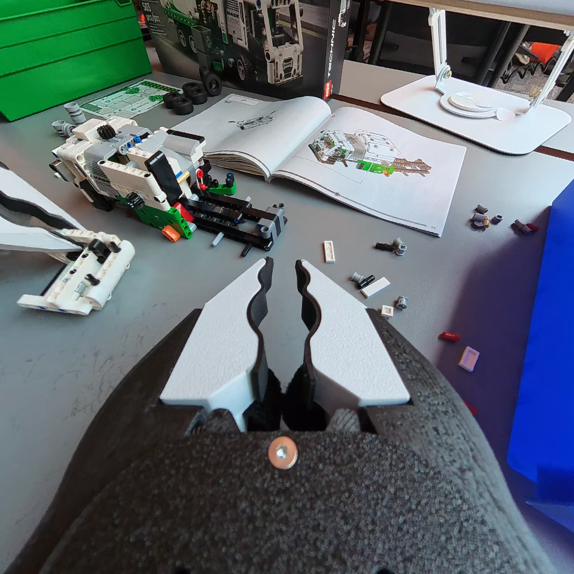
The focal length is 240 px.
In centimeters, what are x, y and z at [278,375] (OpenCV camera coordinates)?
(-0.6, 6.0, 16.4)

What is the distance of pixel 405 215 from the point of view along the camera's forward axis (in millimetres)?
242

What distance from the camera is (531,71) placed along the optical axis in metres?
2.252

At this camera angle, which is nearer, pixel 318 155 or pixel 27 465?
pixel 27 465

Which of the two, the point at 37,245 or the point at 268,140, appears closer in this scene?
the point at 37,245

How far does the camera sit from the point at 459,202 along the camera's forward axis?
0.253m

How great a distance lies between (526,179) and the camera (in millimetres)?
270

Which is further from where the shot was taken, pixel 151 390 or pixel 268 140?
pixel 268 140

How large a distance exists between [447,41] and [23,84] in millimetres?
1319

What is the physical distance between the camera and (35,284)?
210 mm

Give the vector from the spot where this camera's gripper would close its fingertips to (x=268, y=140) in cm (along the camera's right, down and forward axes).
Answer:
(-2.2, -16.3, 14.0)

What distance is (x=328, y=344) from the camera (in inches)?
3.11

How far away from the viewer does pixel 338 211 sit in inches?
9.86

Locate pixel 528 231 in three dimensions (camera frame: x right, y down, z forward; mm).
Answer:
(227, -52, 227)

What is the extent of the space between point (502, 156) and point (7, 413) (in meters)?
0.526

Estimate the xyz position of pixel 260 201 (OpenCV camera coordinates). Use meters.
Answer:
(-0.029, -0.094, 0.263)

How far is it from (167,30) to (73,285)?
0.502 metres

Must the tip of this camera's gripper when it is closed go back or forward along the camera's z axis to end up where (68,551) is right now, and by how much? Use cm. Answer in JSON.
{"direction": "back", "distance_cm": 11.4}

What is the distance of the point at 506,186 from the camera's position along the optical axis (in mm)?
266

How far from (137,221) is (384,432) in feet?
0.927

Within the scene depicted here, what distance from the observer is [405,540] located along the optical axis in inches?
1.54

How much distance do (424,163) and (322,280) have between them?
27.3 cm

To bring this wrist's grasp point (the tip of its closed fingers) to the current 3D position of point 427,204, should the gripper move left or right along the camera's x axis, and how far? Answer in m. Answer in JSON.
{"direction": "right", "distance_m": 0.147}

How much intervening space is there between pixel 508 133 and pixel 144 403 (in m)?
0.477

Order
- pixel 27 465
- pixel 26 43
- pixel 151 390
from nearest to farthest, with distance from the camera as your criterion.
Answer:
pixel 151 390, pixel 27 465, pixel 26 43

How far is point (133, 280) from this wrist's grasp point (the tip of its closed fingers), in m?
0.145

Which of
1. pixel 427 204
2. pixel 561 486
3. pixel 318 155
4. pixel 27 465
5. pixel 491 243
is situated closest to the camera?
pixel 561 486
